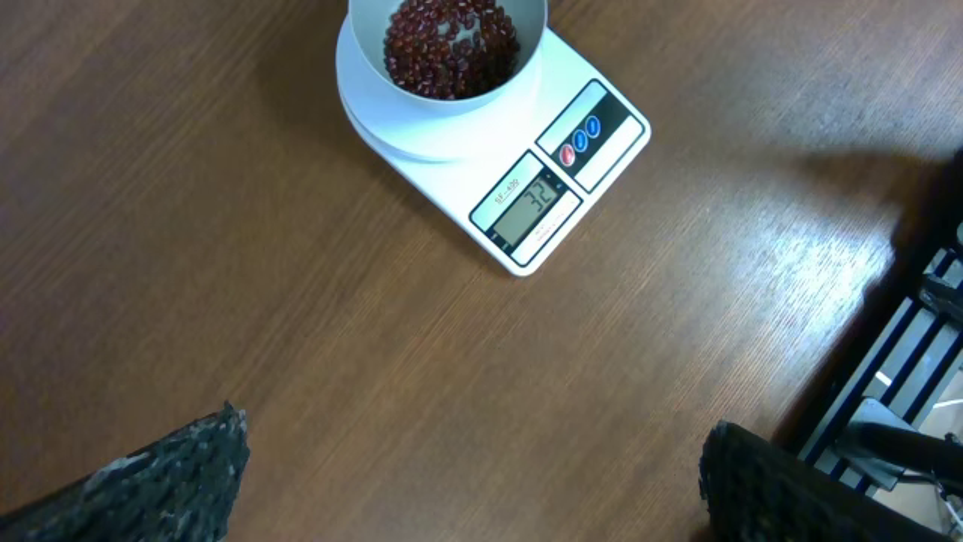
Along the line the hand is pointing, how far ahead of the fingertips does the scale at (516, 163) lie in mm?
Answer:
About 280 mm
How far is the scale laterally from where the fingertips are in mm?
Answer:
25 mm right
